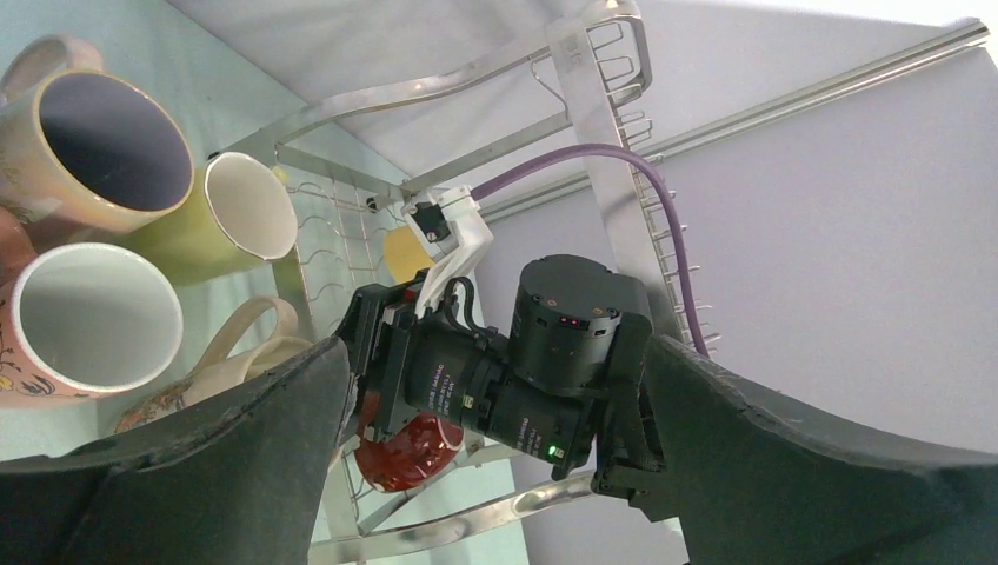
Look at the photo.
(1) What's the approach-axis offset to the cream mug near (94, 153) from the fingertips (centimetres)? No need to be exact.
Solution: about 19 centimetres
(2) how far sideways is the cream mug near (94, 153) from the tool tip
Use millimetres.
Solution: left by 259 millimetres
